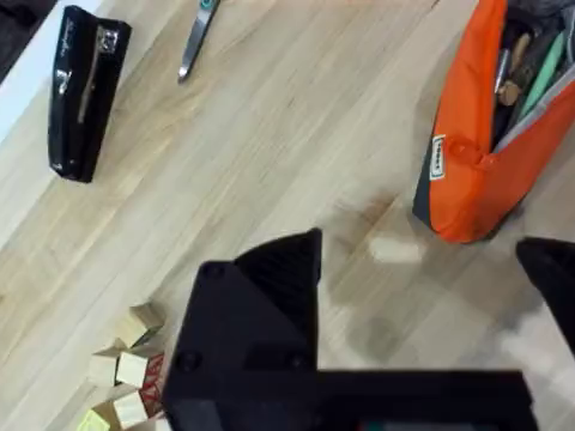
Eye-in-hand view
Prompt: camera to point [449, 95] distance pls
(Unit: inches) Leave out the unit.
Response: 13.7

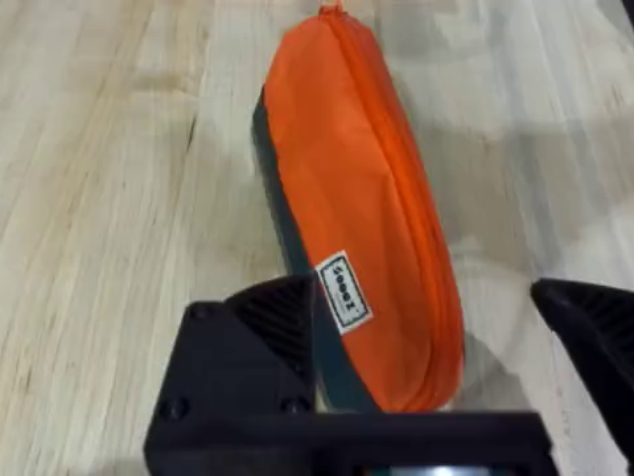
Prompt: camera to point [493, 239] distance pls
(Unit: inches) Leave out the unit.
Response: 12.3

